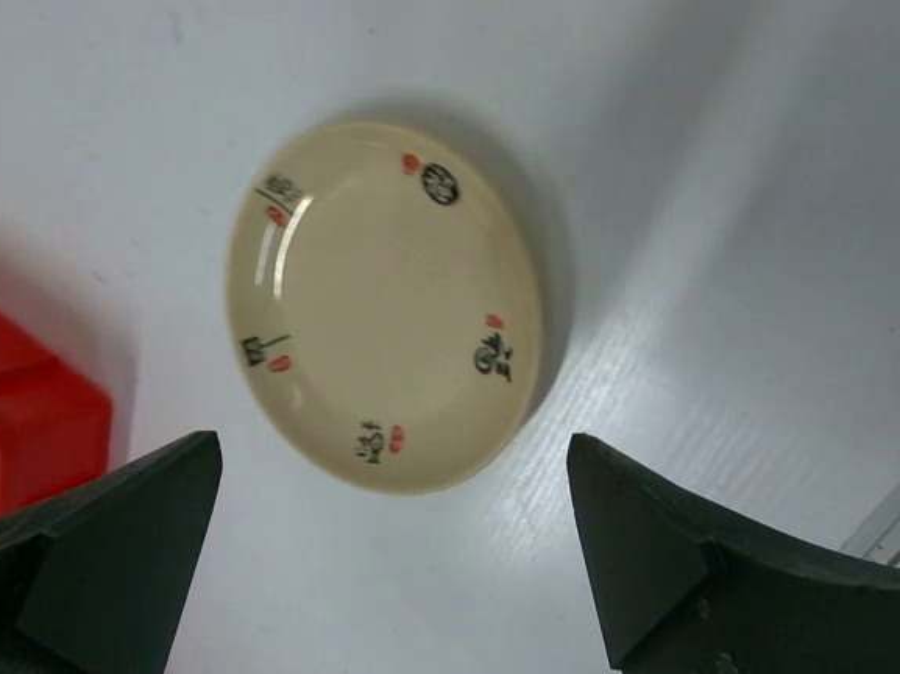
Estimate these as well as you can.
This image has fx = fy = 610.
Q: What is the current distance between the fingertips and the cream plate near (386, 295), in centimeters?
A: That's about 11.4 centimeters.
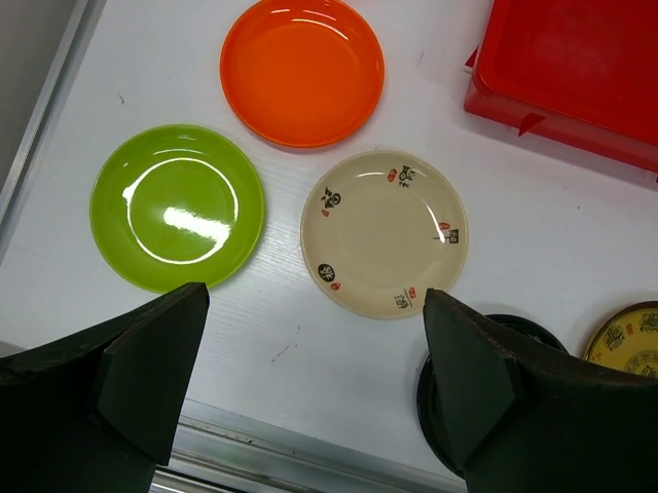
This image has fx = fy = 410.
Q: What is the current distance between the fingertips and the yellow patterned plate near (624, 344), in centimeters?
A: That's about 37.1 centimeters.
